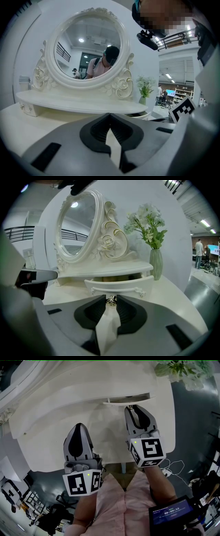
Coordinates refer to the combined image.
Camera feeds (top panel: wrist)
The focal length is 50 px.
**Question:** What depth would a depth sensor at the camera report for the surface at (150, 79)?
A: 10.0 in B: 34.4 in C: 64.1 in D: 18.5 in
**Answer:** A: 10.0 in

**Question:** Is the camera closer to the surface at (120, 55) than to the surface at (72, 87)?
A: No B: Yes
**Answer:** A: No

**Question:** depth check: the surface at (87, 108) vs the surface at (142, 71), which is farther
A: the surface at (142, 71) B: the surface at (87, 108)
**Answer:** A: the surface at (142, 71)

